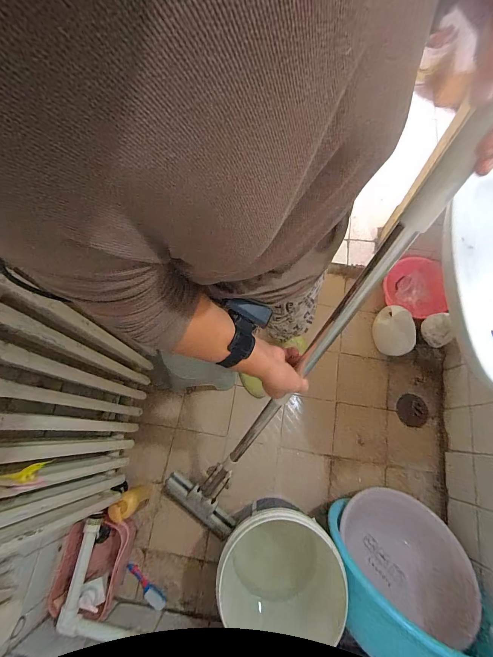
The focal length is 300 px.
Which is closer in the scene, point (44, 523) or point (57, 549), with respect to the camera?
point (44, 523)

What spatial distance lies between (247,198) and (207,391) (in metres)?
1.02

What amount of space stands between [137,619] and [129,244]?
1.20 meters

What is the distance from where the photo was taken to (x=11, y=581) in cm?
68.4

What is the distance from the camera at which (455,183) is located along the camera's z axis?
0.897ft

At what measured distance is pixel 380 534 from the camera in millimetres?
1014

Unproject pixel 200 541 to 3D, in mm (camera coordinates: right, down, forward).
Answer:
(-163, 751, 1070)

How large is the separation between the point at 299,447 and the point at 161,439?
0.53m

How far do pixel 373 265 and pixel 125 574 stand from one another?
1.24m

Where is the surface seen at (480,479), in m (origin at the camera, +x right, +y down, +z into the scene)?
(0.719, 0.465, 0.936)

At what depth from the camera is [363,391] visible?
4.051 ft

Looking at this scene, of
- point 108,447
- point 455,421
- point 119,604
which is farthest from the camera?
point 455,421

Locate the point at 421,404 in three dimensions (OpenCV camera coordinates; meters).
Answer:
(0.687, 0.297, 1.195)

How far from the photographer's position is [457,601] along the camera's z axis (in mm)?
851

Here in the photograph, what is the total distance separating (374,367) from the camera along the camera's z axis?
1261mm

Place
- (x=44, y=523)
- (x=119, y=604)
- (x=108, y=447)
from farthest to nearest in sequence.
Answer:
(x=119, y=604) > (x=108, y=447) > (x=44, y=523)

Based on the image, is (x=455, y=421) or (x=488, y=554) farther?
(x=455, y=421)

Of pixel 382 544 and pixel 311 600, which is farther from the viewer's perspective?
pixel 382 544

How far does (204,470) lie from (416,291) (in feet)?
3.51

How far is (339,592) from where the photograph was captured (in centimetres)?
87.0

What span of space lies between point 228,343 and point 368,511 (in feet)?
3.32

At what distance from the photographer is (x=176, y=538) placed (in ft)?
3.53

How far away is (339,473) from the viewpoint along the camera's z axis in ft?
3.71
